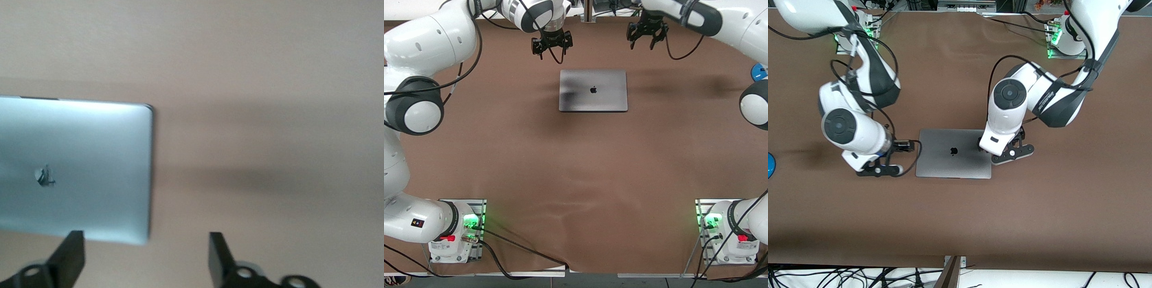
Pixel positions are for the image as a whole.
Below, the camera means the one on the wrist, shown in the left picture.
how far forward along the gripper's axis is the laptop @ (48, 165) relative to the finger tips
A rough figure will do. About 22 cm.
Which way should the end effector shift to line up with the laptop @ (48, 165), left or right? Left, judging by the image.
